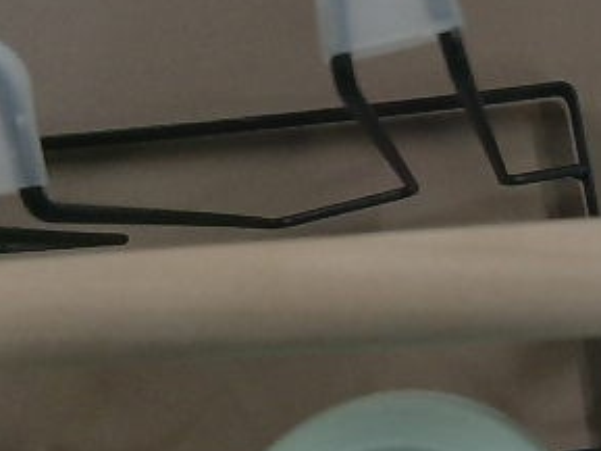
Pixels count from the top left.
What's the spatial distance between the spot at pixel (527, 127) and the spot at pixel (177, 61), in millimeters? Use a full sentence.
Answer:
From the spot at pixel (527, 127) to the spot at pixel (177, 61) it is 113 millimeters.
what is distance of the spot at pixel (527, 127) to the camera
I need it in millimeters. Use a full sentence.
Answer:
From the look of it, the spot at pixel (527, 127) is 290 millimeters from the camera.
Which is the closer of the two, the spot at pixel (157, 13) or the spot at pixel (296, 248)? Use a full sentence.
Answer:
Between the spot at pixel (157, 13) and the spot at pixel (296, 248), the one more in the foreground is the spot at pixel (296, 248).
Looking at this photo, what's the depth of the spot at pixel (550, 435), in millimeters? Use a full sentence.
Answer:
Seen from the camera, the spot at pixel (550, 435) lies at a depth of 275 millimeters.
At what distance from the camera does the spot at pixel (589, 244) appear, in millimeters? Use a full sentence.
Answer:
The depth at the spot at pixel (589, 244) is 109 millimeters.
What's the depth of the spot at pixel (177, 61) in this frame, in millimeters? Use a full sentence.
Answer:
The distance between the lens and the spot at pixel (177, 61) is 310 millimeters.
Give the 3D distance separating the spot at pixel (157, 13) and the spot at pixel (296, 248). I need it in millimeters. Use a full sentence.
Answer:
In the real scene, the spot at pixel (157, 13) and the spot at pixel (296, 248) are separated by 216 millimeters, point to point.
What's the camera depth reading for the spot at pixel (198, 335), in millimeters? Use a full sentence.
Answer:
The spot at pixel (198, 335) is at a depth of 115 millimeters.
